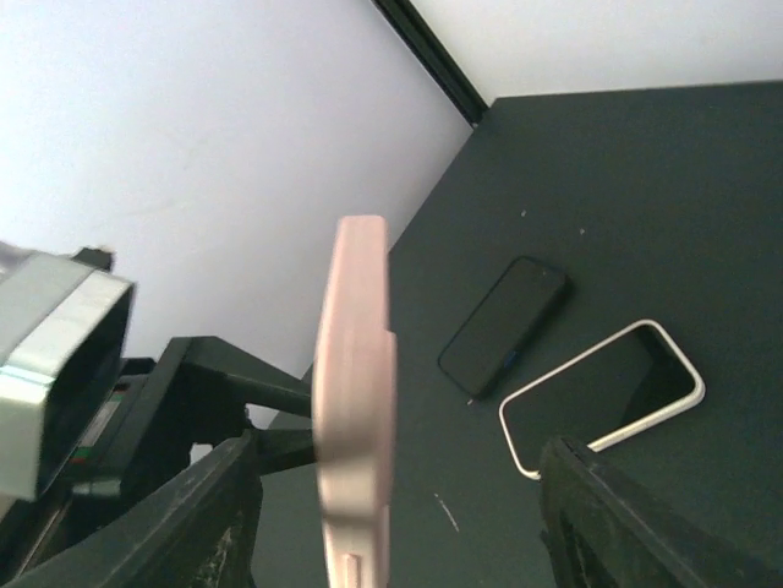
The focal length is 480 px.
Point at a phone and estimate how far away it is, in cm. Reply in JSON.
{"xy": [634, 380], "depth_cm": 36.3}
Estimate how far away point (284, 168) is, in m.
0.63
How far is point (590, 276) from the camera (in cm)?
44.9
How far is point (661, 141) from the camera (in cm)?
47.1
